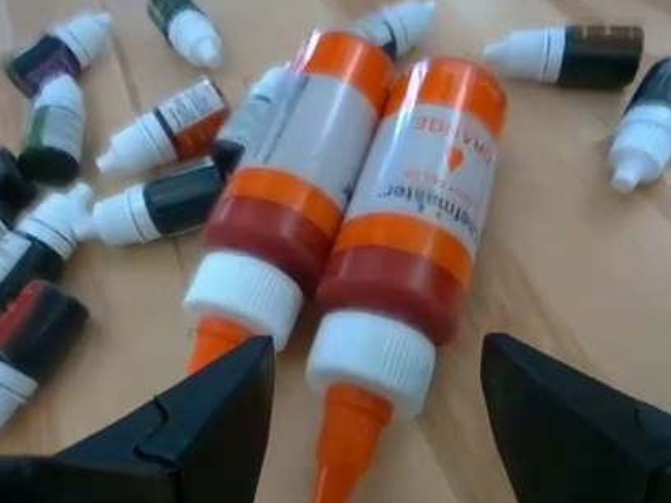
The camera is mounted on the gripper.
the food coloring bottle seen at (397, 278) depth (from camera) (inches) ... 5
